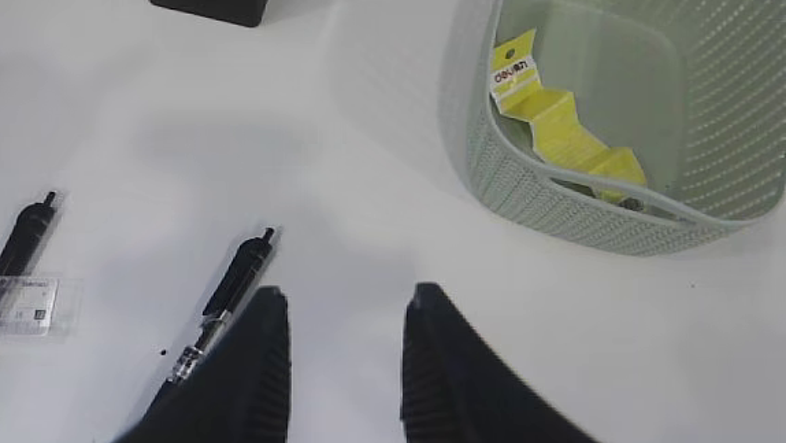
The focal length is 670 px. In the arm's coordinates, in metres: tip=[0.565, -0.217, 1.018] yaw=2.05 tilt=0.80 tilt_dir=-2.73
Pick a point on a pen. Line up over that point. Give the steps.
Pen: at (227, 288)
Spot straight below the gripper: (304, 383)
Error right in the image ≈ -0.041 m
Error up in the image ≈ 0.047 m
Image right, in the arm's axes = (cos(yaw), sin(yaw)) = (cos(2.05), sin(2.05)) = (-0.461, 0.887)
Image up, in the arm's axes = (-sin(yaw), cos(yaw)) = (-0.887, -0.461)
Move = error right · image right + error up · image up = -0.041 · (-0.461, 0.887) + 0.047 · (-0.887, -0.461) = (-0.023, -0.058) m
Target = tip + move = (0.565, -0.217) + (-0.023, -0.058) = (0.542, -0.275) m
Length of the move = √((-0.023)² + (-0.058)²) = 0.062 m
Lined up to begin with (within 0.02 m)? 0.062 ≥ 0.02, so no
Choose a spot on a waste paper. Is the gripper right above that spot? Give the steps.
Waste paper: at (556, 122)
Spot straight below the gripper: (304, 383)
Error right in the image ≈ 0.154 m
Error up in the image ≈ 0.150 m
Image right, in the arm's axes = (cos(yaw), sin(yaw)) = (cos(2.05), sin(2.05)) = (-0.461, 0.887)
Image up, in the arm's axes = (-sin(yaw), cos(yaw)) = (-0.887, -0.461)
Move = error right · image right + error up · image up = 0.154 · (-0.461, 0.887) + 0.150 · (-0.887, -0.461) = (-0.204, 0.067) m
Target = tip + move = (0.565, -0.217) + (-0.204, 0.067) = (0.361, -0.150) m
Length of the move = √((-0.204)² + 0.067²) = 0.215 m
Lined up (within 0.02 m)? 0.215 ≥ 0.02, so no
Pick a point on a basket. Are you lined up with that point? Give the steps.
Basket: at (485, 143)
Spot straight below the gripper: (304, 383)
Error right in the image ≈ 0.089 m
Error up in the image ≈ 0.110 m
Image right, in the arm's axes = (cos(yaw), sin(yaw)) = (cos(2.05), sin(2.05)) = (-0.461, 0.887)
Image up, in the arm's axes = (-sin(yaw), cos(yaw)) = (-0.887, -0.461)
Move = error right · image right + error up · image up = 0.089 · (-0.461, 0.887) + 0.110 · (-0.887, -0.461) = (-0.139, 0.028) m
Target = tip + move = (0.565, -0.217) + (-0.139, 0.028) = (0.426, -0.189) m
Length of the move = √((-0.139)² + 0.028²) = 0.142 m
Lined up (within 0.02 m)? 0.142 ≥ 0.02, so no
